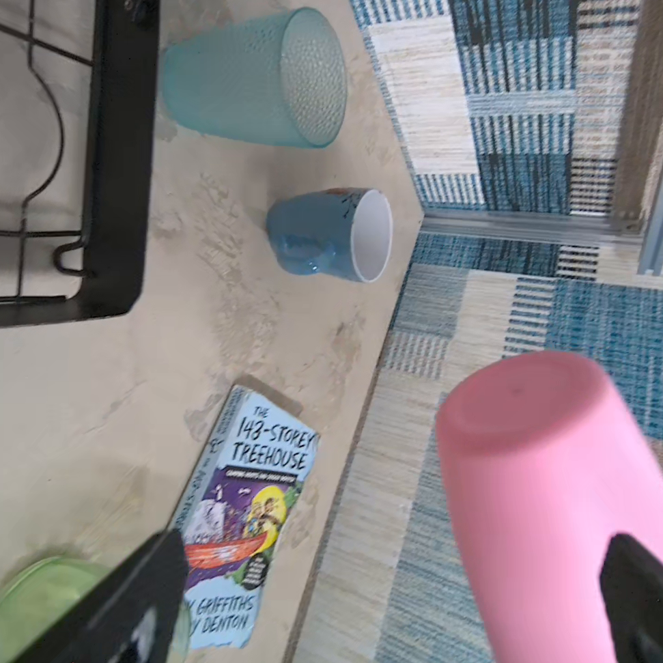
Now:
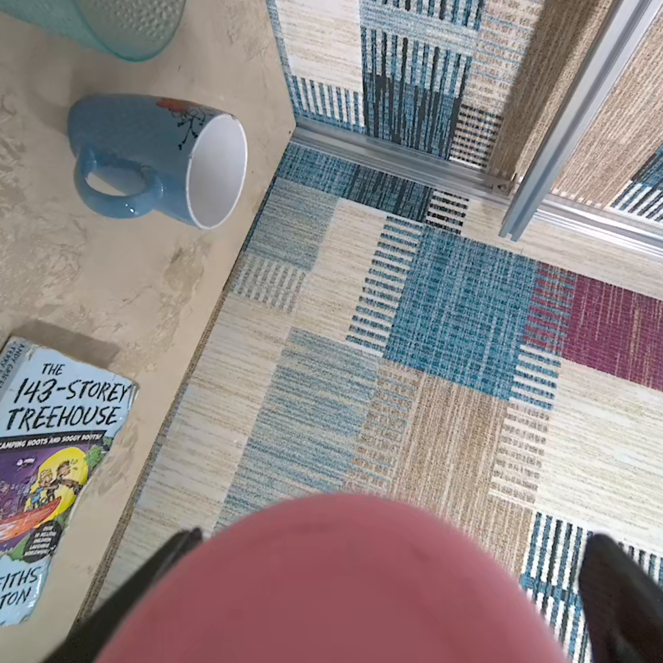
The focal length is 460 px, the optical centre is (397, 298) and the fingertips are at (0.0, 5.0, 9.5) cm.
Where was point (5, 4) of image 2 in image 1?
[243, 133]
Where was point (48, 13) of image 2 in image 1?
[270, 127]
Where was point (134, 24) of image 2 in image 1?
[315, 127]
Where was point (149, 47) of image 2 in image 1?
[327, 138]
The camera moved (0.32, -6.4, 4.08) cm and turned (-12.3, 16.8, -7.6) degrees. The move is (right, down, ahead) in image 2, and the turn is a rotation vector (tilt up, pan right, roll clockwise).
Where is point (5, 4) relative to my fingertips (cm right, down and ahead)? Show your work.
Match in image 1: (243, 133)
Lens distortion: small
Without the rotation = (243, 133) rotated by (12.3, -16.8, 7.6) degrees = (78, -68)
Parallax in x = 78 − 5 = 73 px
Pixels from centre = 78 − 397 = -319 px
Depth = (focal length × move right − pixels from centre × move ahead) ÷ parallax = (460 × 0.32 − (-319) × 4.08) ÷ 73 = (147.2 − (-1301.52)) ÷ 73 = 1448.72 ÷ 73 = 19.8 cm
Right of the camera ≈ -16.9 cm
Down from the camera ≈ -11.9 cm
From the fingertips = (right, down, depth) − fingertips = (-16.9, -11.9, 19.8) − (0.0, 5.0, 9.5) = (-16.9, -16.9, 10.3) cm
Is that point where the fingertips would close? no
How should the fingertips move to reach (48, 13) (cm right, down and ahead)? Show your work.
Match in image 1: (270, 127)
Lens distortion: small
Without the rotation = (270, 127) rotated by (12.3, -16.8, 7.6) degrees = (118, -65)
Parallax in y = -65 − 13 = -78 px
Pixels from centre = -65 − 298 = -363 px
Depth = (focal length × move down − pixels from centre × move ahead) ÷ parallax = (460 × (-6.4) − (-363) × 4.08) ÷ (-78) = (-2944 − (-1481.04)) ÷ (-78) = -1462.96 ÷ (-78) = 18.8 cm
Right of the camera ≈ -14.3 cm
Down from the camera ≈ -11.0 cm
From the fingertips = (right, down, depth) − fingertips = (-14.3, -11.0, 18.8) − (0.0, 5.0, 9.5) = (-14.3, -16.0, 9.3) cm
Is that point where the fingertips would close? no
